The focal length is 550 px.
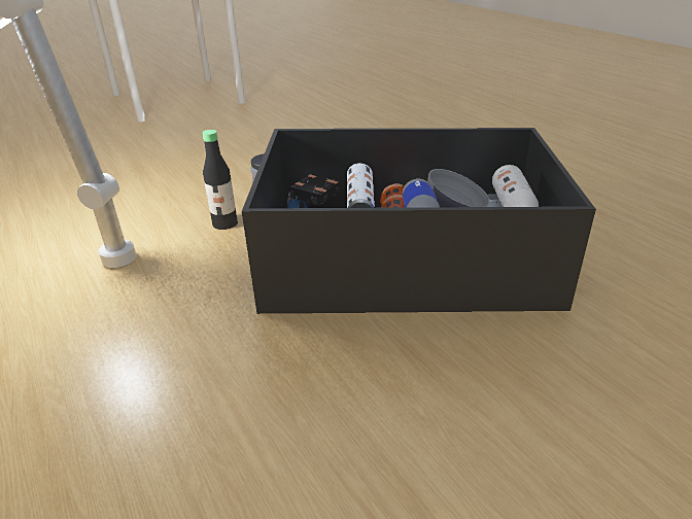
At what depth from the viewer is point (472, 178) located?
1302mm

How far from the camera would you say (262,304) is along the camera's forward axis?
103.4 centimetres

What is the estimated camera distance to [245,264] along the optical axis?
3.912 ft

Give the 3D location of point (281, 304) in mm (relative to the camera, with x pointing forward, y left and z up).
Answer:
(1033, 120, -84)

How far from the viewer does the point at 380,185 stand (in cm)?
132.1

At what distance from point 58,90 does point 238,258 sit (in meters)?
0.459

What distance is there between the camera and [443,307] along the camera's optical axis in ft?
3.371

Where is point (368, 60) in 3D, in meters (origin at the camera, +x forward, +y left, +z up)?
(2.700, -0.111, 0.987)

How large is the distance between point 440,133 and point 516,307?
1.487 ft

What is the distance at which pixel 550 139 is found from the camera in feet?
5.804

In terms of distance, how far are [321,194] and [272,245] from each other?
245mm

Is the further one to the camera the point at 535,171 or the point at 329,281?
the point at 535,171

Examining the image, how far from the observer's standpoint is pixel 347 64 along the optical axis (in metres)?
2.636

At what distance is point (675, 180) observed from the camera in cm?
148.9

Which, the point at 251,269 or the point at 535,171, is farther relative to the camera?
the point at 535,171

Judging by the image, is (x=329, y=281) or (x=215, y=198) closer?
(x=329, y=281)

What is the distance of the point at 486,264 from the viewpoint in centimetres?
97.1

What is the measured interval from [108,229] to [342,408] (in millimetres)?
644

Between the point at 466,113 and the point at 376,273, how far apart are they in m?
1.223

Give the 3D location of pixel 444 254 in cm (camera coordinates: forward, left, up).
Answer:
(96.3, -17.5, 0.8)

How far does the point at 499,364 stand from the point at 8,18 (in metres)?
1.001
